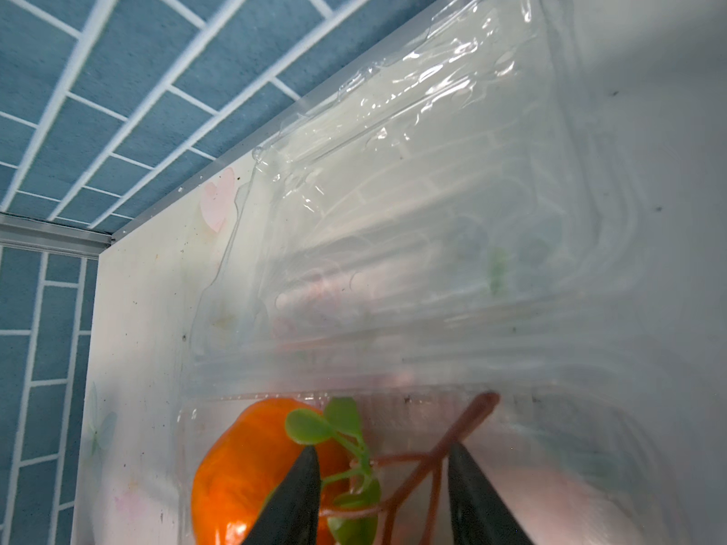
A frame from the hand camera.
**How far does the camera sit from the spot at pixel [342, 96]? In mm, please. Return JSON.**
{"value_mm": 191}

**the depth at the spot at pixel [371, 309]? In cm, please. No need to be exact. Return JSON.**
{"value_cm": 15}

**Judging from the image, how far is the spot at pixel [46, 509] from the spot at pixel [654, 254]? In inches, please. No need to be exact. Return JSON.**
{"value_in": 26}

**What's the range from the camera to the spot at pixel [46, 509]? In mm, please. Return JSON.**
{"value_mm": 407}

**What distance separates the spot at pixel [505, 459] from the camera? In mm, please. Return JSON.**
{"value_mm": 107}

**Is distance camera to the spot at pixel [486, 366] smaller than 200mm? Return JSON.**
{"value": true}

